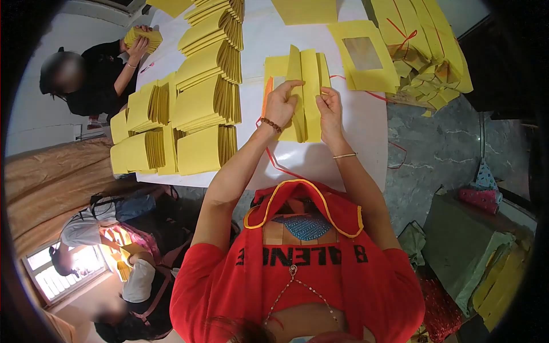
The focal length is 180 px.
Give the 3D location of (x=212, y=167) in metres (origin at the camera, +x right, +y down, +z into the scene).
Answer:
(-0.160, -0.016, 0.431)

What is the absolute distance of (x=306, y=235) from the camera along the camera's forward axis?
0.229 m

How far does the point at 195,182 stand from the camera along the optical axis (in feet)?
1.850

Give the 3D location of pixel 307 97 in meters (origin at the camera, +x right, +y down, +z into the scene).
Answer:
(0.075, -0.178, 0.378)

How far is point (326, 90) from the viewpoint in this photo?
35.2cm

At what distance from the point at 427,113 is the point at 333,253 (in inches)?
60.97

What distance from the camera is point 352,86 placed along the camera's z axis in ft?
1.234

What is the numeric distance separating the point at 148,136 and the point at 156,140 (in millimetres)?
34

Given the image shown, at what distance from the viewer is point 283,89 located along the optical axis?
328mm

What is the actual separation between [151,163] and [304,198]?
448 mm

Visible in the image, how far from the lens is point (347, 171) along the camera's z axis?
1.159ft

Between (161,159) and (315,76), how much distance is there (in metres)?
0.497

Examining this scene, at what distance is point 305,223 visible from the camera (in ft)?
0.817

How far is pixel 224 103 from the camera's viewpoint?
0.408m

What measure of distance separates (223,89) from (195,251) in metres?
0.379

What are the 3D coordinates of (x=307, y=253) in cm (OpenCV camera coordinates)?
(4.1, 10.1, 20.6)

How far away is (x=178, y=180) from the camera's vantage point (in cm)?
56.6

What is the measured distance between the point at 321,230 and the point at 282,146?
27.3 centimetres
